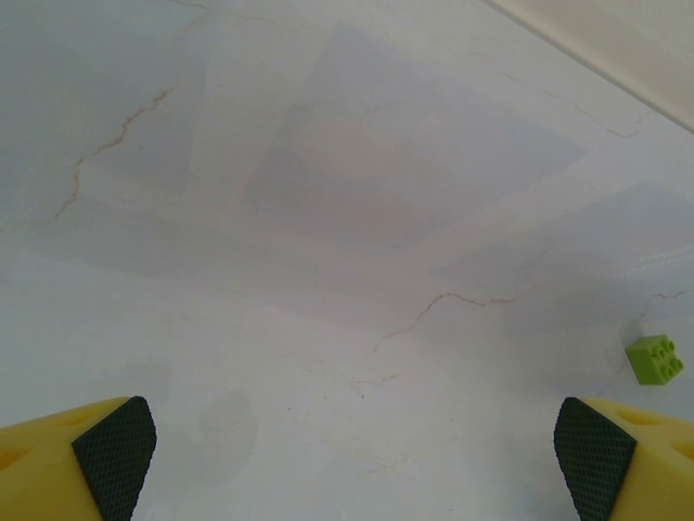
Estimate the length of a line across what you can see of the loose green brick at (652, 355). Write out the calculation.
Real size ≈ 3.8 cm
Edge pixels: (645, 337), (664, 383)
Apparent size = √((664 - 645)² + (383 - 337)²) = 50 px
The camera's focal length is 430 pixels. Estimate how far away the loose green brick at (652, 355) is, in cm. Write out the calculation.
Depth = focal length · real size / apparent size = 430 · 3.8 / 50 = 32.7 cm
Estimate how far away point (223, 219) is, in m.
0.237
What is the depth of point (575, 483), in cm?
8.7
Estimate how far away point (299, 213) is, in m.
0.258
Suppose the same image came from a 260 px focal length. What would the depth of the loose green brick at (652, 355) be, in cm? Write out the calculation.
Depth = focal length · real size / apparent size = 260 · 3.8 / 50 = 19.8 cm
